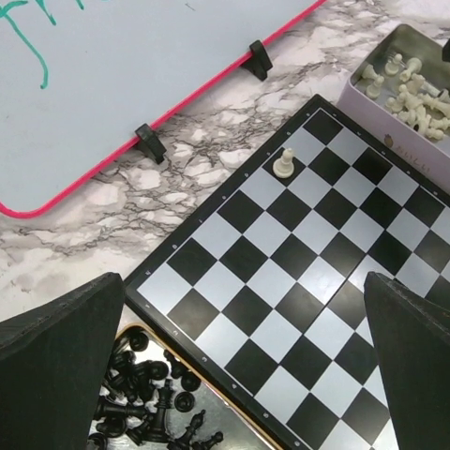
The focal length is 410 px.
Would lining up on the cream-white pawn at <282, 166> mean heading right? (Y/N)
Y.

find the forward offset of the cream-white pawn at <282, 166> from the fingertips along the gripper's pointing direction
Approximately 21.0 cm.

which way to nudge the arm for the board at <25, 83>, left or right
Left.

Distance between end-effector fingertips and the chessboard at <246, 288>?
Approximately 20.1 cm.

